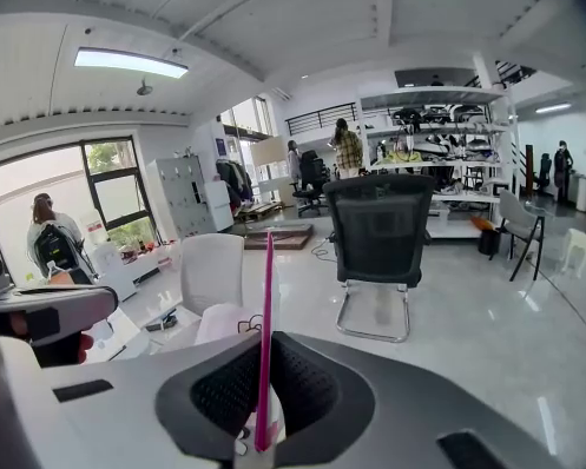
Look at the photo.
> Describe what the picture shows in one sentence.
A wide-angle view of a bright white workshop or office with chairs, lockers, crowded shelves and several people in the background, with a thin pink object held upright by a gripper in the foreground.
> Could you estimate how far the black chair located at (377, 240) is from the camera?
0.88 metres
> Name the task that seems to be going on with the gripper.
Holding a thin pink object
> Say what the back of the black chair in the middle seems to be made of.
Black mesh fabric
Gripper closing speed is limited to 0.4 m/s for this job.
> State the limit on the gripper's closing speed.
The gripper's closing speed is limited to 0.4 m/s.
